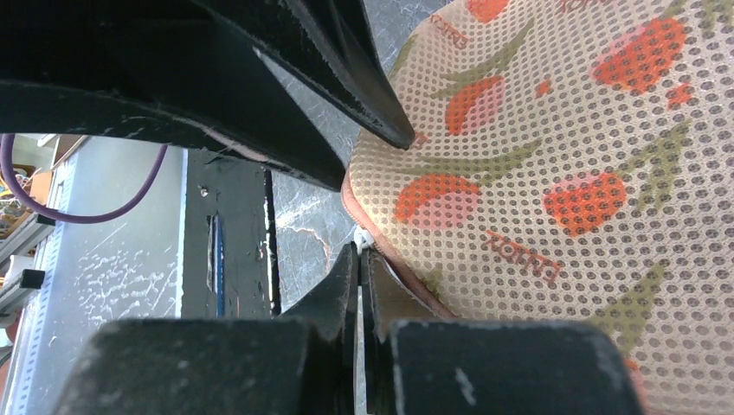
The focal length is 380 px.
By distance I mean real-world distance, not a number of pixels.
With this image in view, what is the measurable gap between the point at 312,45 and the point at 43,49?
58mm

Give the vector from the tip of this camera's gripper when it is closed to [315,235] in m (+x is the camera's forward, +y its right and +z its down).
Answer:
(0.118, -0.034, 0.002)

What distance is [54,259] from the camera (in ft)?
1.884

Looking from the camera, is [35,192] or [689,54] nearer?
[689,54]

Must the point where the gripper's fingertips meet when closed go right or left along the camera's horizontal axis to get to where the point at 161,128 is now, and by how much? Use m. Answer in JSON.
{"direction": "left", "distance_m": 0.055}

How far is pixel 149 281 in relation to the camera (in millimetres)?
381

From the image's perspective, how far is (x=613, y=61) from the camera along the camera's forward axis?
11.3 cm

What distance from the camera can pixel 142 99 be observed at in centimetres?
9.3

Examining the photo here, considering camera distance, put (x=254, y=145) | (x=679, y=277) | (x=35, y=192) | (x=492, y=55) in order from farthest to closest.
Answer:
(x=35, y=192) > (x=492, y=55) > (x=254, y=145) > (x=679, y=277)

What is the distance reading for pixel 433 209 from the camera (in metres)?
0.124

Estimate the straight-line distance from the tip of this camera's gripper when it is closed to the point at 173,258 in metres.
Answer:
0.288

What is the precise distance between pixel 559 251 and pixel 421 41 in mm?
103

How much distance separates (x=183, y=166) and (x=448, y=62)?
1.132ft

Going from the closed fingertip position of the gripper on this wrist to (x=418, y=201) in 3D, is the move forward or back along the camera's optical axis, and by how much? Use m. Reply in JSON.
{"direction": "back", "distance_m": 0.023}

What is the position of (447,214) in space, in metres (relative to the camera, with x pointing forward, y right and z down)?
(0.122, 0.027, 0.002)

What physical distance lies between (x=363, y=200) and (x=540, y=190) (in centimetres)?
5.7

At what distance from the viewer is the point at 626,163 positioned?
0.104m

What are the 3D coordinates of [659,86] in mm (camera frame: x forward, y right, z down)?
(103, 82, -34)

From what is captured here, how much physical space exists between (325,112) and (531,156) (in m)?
0.205

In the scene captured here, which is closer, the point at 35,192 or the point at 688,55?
the point at 688,55

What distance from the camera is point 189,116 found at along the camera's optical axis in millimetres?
102

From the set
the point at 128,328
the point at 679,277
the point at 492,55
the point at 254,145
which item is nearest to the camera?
the point at 128,328

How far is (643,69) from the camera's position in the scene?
0.355 ft

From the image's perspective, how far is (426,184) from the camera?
0.129m

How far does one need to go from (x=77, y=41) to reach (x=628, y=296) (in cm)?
15.0

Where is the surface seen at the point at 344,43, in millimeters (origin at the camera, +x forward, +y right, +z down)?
(114, -6, -51)
